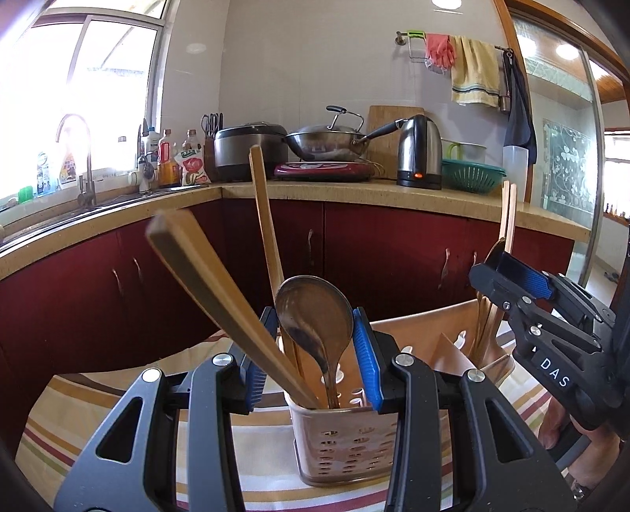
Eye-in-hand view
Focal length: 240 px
Q1. What's the as-the-crow-flies distance from the tan perforated utensil holder near (347,445) to the point at (471,330)? Answer "skip" if you can't see it.
A1. 144 millimeters.

Q2. Where in the image do you see a steel spoon, and how far from the camera (in mm)? Answer "skip" if you can't see it.
A2. (315,311), 115 millimeters

Q3. Does the beige counter near (354,193) sit beyond the 400 millimeters mark from the camera? Answer "skip" if you can't see it.
A3. Yes.

Q4. what is distance of the point at (300,152) to the camera
A4. 798 millimeters.

